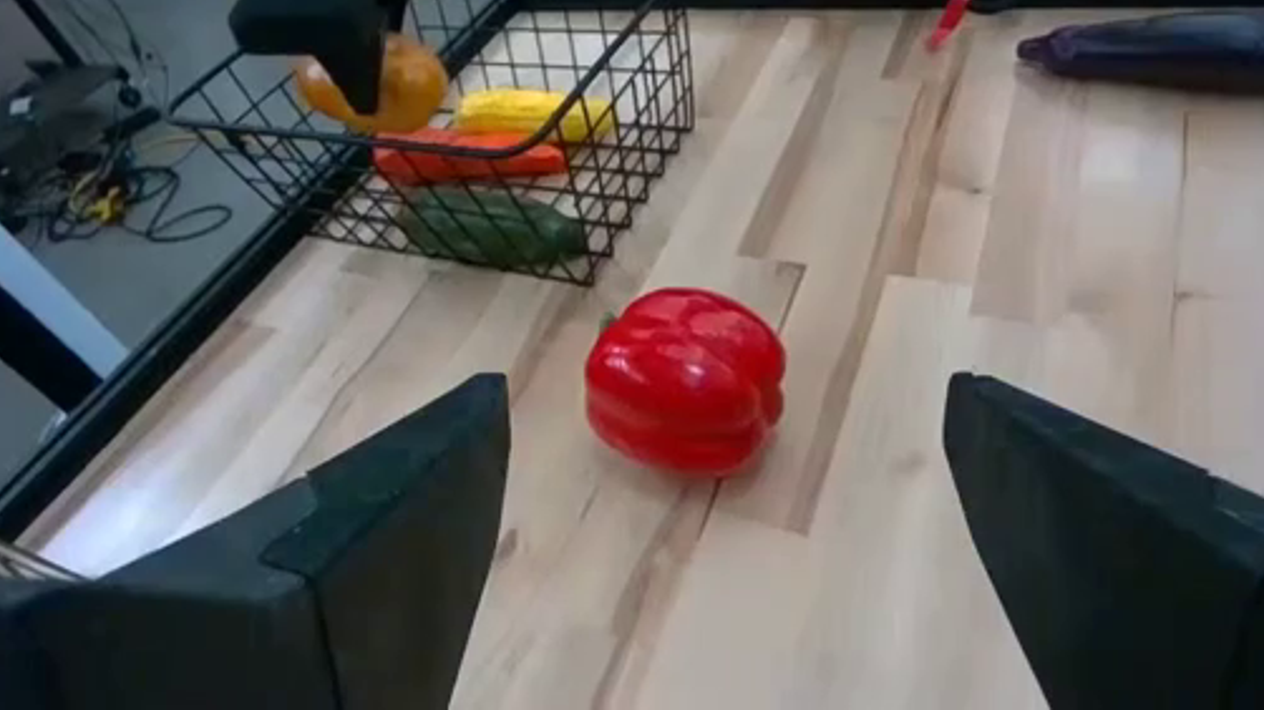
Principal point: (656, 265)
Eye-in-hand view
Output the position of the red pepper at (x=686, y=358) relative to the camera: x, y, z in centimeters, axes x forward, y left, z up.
(33.7, -1.2, -3.9)
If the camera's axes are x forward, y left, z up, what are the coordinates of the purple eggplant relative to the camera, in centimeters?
(46.3, -32.4, 12.2)
